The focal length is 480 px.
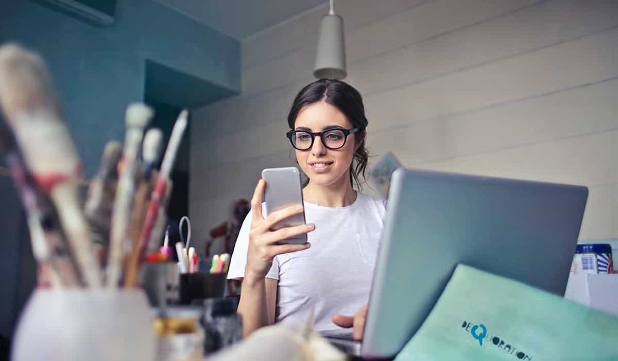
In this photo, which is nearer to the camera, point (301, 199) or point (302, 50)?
point (301, 199)

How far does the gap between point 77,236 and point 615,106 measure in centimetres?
252

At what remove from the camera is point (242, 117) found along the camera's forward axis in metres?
3.97

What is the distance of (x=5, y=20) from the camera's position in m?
2.67

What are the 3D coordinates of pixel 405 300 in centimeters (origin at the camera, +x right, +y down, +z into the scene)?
(13, 17, 67)

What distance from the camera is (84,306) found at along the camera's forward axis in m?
0.39

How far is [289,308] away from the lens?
1.38 meters

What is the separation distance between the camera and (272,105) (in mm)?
3760

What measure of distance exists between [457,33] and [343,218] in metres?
1.82

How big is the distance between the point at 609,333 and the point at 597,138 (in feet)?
6.43

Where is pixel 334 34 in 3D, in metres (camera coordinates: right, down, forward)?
(0.14, -0.77, 2.56)

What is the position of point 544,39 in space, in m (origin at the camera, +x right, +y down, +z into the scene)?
(1.23, -0.74, 2.51)

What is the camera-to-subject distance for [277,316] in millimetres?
1404

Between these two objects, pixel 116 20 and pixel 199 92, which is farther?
pixel 199 92

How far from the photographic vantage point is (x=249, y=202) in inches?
146

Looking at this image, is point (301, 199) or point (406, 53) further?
point (406, 53)

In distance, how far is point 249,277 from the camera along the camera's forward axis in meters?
1.12

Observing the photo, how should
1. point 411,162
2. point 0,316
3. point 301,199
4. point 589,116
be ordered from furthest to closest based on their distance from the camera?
point 411,162 → point 589,116 → point 301,199 → point 0,316

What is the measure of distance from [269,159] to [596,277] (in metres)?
2.73

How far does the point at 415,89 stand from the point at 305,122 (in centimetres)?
169

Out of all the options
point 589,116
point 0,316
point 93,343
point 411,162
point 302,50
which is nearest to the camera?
point 93,343

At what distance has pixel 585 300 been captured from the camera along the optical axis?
123 cm

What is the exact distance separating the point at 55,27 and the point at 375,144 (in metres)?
2.10
